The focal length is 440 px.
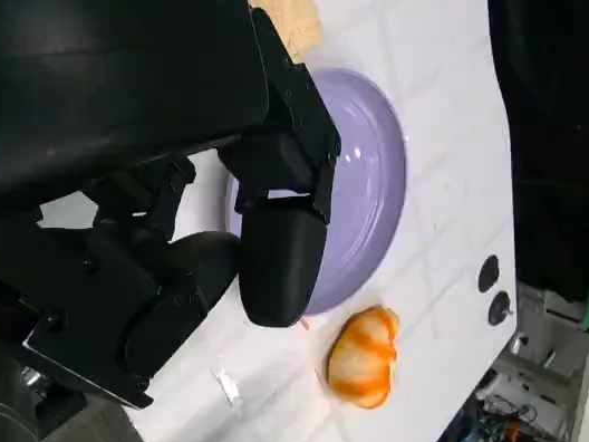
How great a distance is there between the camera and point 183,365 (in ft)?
1.066

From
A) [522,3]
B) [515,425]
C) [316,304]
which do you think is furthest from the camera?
[515,425]

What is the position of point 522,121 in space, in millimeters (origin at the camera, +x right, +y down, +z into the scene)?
(424, -186, 837)

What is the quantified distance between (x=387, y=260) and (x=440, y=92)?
0.610ft

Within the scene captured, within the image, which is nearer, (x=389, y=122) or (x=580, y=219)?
(x=389, y=122)

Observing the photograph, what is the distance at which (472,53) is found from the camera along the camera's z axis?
0.498 metres

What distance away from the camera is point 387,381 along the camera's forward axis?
0.439 meters

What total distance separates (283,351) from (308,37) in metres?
0.262

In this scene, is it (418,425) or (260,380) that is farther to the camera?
(418,425)

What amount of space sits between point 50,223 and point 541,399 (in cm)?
226.8

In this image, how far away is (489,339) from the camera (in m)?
0.701

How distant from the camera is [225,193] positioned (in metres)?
0.314

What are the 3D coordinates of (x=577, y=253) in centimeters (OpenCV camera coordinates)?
(55.8, 6.6, 88.3)

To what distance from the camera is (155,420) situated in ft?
1.043

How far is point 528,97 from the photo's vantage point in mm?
811

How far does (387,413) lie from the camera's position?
541mm

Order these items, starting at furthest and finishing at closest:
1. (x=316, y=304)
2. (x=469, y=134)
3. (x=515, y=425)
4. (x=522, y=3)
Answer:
(x=515, y=425)
(x=522, y=3)
(x=469, y=134)
(x=316, y=304)

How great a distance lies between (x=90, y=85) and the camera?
6.0 cm

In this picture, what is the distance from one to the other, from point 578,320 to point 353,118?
81.1cm

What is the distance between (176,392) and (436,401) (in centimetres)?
43.7

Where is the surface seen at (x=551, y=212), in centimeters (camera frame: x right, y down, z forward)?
(50.4, -1.6, 87.8)

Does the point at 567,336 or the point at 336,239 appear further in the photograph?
the point at 567,336

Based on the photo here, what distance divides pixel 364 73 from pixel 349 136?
0.193 ft
